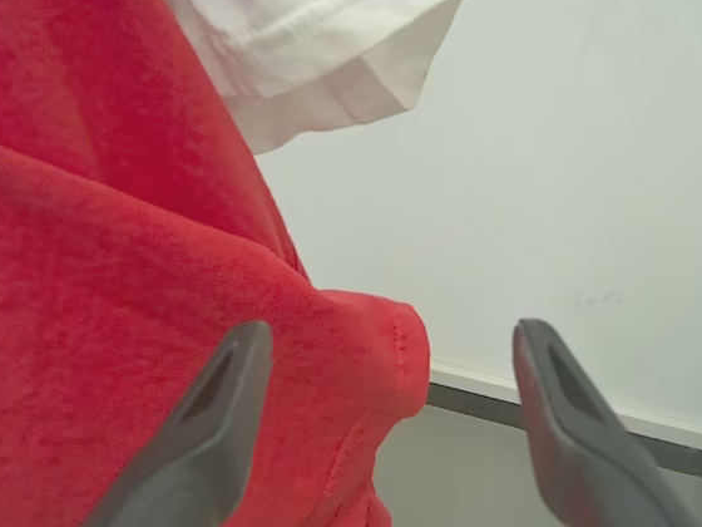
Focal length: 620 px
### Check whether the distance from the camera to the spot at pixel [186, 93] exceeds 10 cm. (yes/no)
yes

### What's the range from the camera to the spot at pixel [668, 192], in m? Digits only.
0.566

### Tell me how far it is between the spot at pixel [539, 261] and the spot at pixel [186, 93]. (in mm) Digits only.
548

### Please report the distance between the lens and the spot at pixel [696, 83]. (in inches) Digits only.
20.5

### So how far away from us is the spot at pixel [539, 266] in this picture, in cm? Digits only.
66.2

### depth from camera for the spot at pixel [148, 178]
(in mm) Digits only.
176

